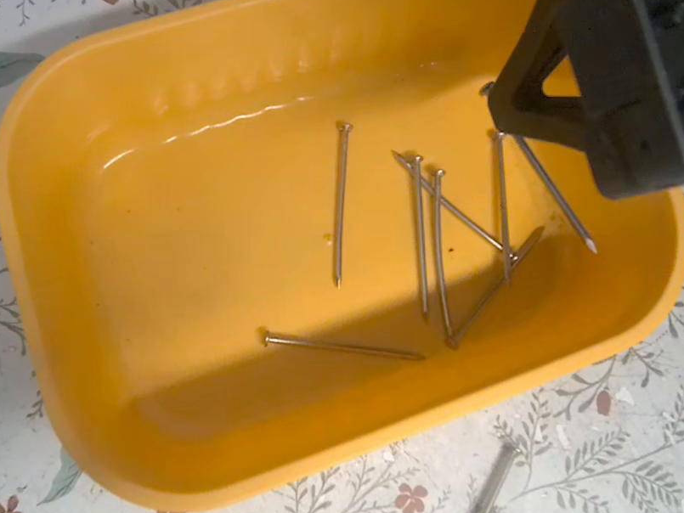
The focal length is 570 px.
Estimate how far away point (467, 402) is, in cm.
19.4
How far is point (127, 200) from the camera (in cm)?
26.2
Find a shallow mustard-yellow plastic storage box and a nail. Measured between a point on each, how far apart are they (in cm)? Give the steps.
Shallow mustard-yellow plastic storage box: at (165, 159), depth ≈ 26.7 cm
Nail: at (273, 339), depth ≈ 25.5 cm
Difference in the image plane ≈ 9.3 cm
Depth difference = 26.7 − 25.5 = 1.2 cm
Distance = √(difference in the image plane² + depth difference²) = √(9.3² + 1.2²) = 9.4 cm
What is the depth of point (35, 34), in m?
0.278
